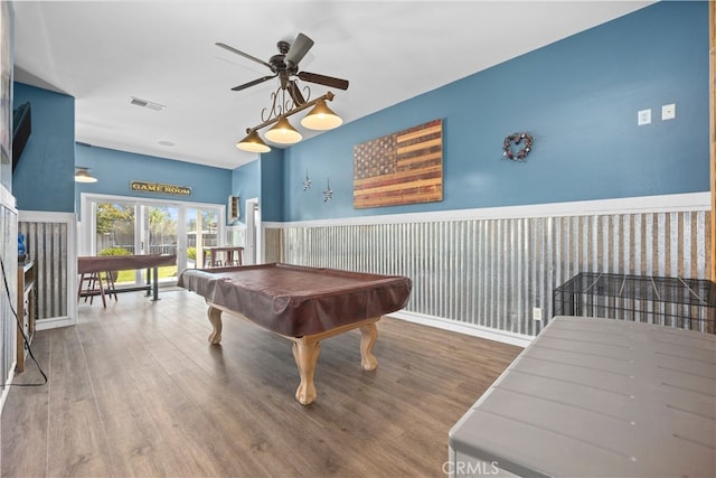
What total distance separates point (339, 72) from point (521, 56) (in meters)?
1.87

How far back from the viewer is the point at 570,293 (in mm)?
2484

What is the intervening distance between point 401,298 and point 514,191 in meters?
1.78

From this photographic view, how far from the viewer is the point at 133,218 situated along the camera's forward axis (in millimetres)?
6398

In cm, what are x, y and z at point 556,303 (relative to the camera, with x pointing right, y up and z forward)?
(179, -58, 276)

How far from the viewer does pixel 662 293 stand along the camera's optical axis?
2.12 meters

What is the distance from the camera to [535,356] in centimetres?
116

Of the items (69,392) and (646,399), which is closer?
(646,399)

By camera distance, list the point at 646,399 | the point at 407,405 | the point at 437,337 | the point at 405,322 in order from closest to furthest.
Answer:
the point at 646,399, the point at 407,405, the point at 437,337, the point at 405,322

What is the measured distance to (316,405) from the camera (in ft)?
6.39

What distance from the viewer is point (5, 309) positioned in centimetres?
196

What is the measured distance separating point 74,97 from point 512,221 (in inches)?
216

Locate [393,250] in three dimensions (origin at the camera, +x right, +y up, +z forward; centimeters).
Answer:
(49, -15, 422)

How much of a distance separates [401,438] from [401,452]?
0.11 meters

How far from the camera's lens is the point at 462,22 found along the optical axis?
8.53 feet

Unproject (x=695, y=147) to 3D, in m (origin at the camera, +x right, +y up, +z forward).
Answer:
(2.46, 0.67, 2.24)

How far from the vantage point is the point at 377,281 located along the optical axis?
2.33 meters

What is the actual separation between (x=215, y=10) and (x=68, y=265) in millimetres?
3570

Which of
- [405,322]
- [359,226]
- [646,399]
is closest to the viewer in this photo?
[646,399]

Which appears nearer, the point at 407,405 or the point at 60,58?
the point at 407,405

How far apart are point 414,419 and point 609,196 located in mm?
2413

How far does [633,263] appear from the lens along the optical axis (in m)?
2.46

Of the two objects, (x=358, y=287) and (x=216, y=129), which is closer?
(x=358, y=287)
